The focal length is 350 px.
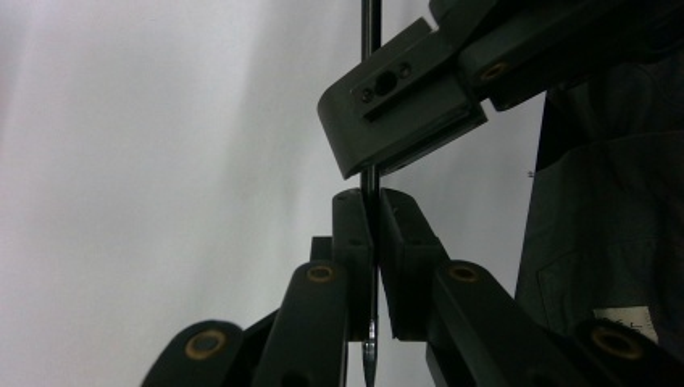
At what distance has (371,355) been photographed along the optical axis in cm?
9.3

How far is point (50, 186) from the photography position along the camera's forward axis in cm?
16.1

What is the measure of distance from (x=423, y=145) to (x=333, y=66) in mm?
92

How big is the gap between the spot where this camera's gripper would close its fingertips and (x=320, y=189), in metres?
0.060

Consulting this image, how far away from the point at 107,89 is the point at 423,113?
15.5 centimetres

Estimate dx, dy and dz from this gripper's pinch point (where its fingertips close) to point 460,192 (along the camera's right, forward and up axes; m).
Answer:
(0.049, 0.060, 0.008)

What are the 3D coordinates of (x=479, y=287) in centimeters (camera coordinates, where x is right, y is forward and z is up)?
(2.5, 6.4, -1.7)

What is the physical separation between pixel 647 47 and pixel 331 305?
0.109m

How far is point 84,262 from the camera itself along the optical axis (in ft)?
0.527

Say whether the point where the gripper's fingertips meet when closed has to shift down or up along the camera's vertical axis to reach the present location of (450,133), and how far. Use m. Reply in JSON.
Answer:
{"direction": "up", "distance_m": 0.024}

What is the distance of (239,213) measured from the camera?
166mm

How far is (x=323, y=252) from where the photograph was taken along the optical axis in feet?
0.294

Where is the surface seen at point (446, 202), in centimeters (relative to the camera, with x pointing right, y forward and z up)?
(5.1, 17.3, -0.4)

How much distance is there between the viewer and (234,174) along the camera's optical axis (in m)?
0.167

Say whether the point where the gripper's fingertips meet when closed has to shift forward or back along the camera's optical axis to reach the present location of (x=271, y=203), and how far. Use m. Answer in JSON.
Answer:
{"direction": "forward", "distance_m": 0.054}

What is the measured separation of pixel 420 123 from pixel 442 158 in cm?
9.1

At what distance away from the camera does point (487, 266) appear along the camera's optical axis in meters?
0.173

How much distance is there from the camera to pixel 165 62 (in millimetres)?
167

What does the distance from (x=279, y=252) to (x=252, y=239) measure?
14mm

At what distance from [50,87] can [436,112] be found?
0.180 meters

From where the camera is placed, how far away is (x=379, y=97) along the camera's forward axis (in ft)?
0.280

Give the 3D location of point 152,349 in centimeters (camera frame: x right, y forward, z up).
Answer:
(-8.8, 16.1, -7.2)
